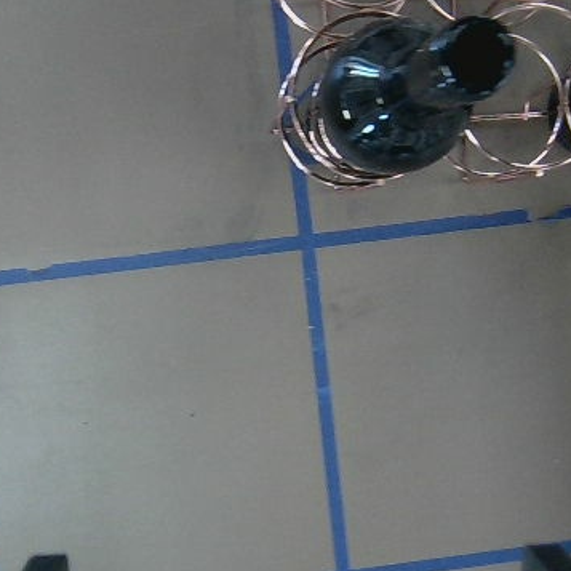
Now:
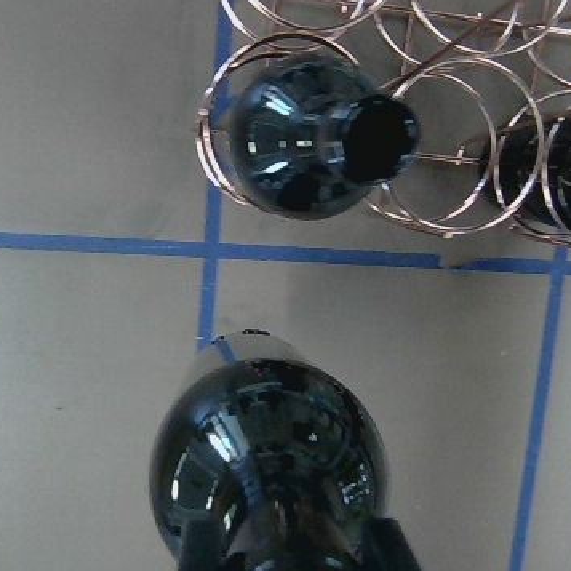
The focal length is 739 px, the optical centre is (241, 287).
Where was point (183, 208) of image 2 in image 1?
[274, 207]
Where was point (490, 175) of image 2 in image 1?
[563, 118]
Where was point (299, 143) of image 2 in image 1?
[394, 94]
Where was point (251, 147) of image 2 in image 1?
[346, 115]
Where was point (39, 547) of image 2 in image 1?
[192, 553]
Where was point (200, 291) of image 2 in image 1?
[304, 282]
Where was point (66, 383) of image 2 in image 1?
[193, 389]
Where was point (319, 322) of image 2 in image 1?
[421, 292]
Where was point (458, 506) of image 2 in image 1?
out of view
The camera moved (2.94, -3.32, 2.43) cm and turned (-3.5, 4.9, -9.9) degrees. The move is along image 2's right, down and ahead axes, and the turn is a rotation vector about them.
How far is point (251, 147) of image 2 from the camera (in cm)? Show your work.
Match in image 1: (346, 115)
Lens distortion: small
With the camera's turn undone = (346, 115) rotated by (3.5, -4.9, 9.9) degrees = (316, 84)
Shift in x = 316 − 251 = 65 px
Pixels from centre = 316 − 241 = 75 px
Depth = (focal length × move right − pixels from centre × move ahead) / shift = (739 × 2.94 − 75 × 2.43) / 65 = (2172.66 − 182.25) / 65 = 1990.41 / 65 = 30.6 cm
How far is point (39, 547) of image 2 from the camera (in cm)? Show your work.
Match in image 1: (192, 553)
Lens distortion: small
With the camera's turn undone = (192, 553) rotated by (3.5, -4.9, 9.9) degrees = (89, 488)
Shift in y = 488 − 547 = -59 px
Pixels from centre = 488 − 287 = 201 px
Depth = (focal length × move down − pixels from centre × move ahead) / shift = (739 × (-3.32) − 201 × 2.43) / (-59) = (-2453.48 − 488.43) / (-59) = -2941.91 / (-59) = 49.9 cm
